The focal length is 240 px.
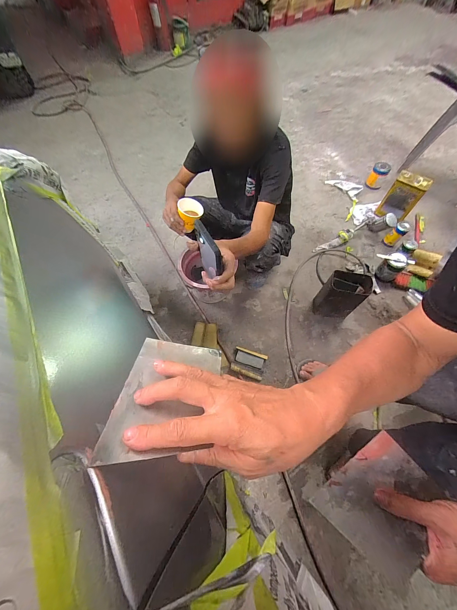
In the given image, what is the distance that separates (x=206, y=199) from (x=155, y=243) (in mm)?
487

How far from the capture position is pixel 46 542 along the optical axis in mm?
135

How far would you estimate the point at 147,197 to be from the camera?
1.597 metres

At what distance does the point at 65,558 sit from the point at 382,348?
0.333m

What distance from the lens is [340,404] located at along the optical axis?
230 millimetres

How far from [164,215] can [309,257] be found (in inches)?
34.20

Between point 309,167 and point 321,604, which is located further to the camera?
point 309,167

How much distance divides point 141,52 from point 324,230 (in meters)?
1.966

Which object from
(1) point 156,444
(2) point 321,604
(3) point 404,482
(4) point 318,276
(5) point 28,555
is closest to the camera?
(5) point 28,555

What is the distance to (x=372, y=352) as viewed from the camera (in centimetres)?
29.2

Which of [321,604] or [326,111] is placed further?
[326,111]

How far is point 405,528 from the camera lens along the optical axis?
0.264 meters

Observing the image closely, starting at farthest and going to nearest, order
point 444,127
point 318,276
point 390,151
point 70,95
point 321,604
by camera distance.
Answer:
point 70,95, point 390,151, point 444,127, point 318,276, point 321,604

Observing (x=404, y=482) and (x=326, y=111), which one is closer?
(x=404, y=482)

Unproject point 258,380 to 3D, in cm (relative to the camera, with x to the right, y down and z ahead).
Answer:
(13.3, 33.0, 106.2)

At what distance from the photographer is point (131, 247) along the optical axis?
4.651 ft

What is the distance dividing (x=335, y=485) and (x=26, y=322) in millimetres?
399

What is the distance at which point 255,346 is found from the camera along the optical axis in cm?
114.5

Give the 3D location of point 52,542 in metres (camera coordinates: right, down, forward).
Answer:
(-0.100, 0.134, 0.137)

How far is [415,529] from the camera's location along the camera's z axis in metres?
0.262

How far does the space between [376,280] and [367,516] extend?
4.013ft

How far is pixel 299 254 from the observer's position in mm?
1370

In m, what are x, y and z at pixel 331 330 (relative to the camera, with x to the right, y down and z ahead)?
(0.495, 0.124, 1.173)
